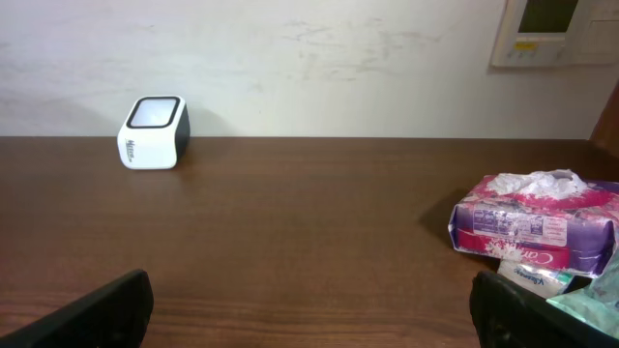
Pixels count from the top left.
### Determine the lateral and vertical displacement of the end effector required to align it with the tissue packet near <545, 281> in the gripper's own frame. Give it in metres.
right by 0.216 m; down by 0.136 m

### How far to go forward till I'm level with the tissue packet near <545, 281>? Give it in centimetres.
14.6 cm

